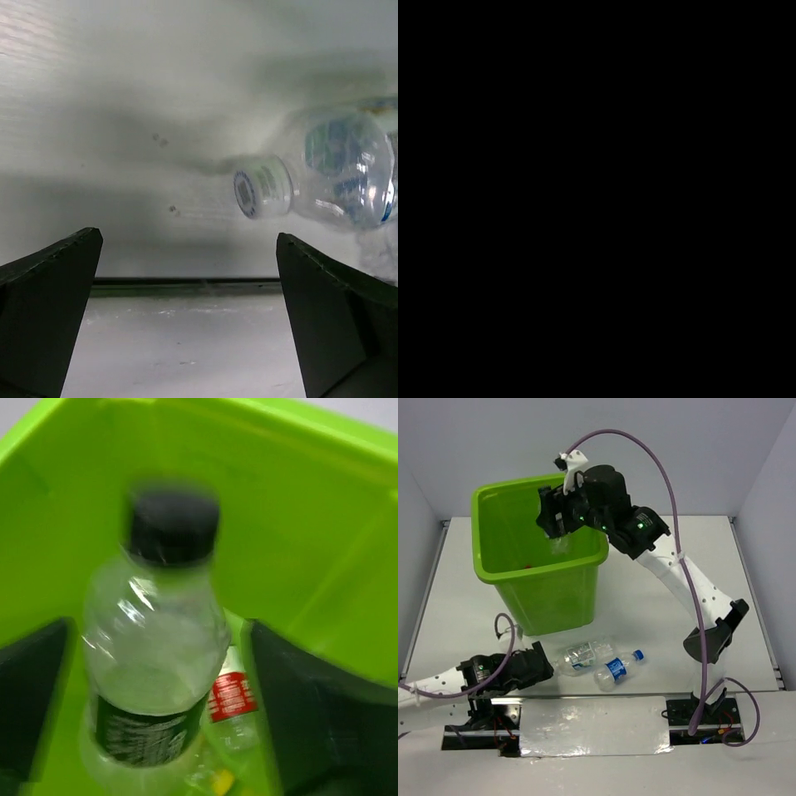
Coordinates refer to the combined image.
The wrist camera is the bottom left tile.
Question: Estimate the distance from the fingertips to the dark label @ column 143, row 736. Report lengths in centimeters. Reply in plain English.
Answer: The gap from the gripper tips to the dark label @ column 143, row 736 is around 6.9cm.

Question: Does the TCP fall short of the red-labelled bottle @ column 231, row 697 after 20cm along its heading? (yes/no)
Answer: no

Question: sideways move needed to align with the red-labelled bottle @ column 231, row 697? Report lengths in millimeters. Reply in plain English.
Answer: Measured left/right from the fingertips, the red-labelled bottle @ column 231, row 697 sits 82mm to the right.

